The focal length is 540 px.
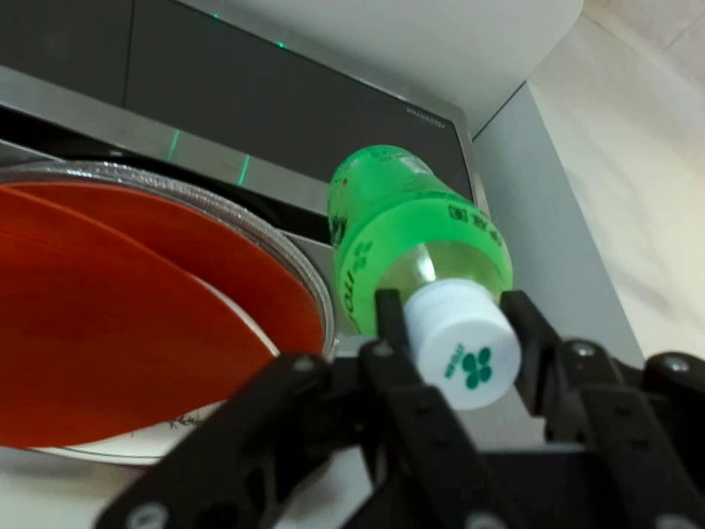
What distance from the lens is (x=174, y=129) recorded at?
1.338 feet

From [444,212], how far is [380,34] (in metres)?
0.499

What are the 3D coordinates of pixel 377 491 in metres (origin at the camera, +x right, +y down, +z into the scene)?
(0.004, 0.037, 0.088)

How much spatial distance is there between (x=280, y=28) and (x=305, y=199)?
0.921 ft

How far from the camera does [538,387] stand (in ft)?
0.447

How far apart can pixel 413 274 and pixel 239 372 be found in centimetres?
32.6

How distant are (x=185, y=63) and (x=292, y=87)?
106mm

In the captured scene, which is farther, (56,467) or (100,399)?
(56,467)

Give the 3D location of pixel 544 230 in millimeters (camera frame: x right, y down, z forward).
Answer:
(198, -35, 554)

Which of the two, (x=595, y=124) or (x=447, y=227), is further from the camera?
(x=595, y=124)

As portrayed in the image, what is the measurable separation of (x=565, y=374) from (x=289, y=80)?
49.1 centimetres

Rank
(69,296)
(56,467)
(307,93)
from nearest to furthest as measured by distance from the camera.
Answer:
(69,296)
(307,93)
(56,467)

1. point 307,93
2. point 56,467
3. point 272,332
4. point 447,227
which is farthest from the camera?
point 56,467

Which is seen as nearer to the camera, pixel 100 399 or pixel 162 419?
pixel 100 399

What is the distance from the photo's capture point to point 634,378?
0.124 meters

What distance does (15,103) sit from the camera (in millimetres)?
356

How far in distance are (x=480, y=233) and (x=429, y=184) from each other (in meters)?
0.038

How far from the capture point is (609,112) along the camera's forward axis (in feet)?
2.673

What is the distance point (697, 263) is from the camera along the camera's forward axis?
23.45 inches

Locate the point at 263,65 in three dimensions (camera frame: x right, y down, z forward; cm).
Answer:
(-8.9, -19.9, 54.2)

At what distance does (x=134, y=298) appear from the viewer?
367 millimetres

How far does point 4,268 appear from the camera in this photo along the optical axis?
0.335 meters

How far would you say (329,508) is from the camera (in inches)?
25.24
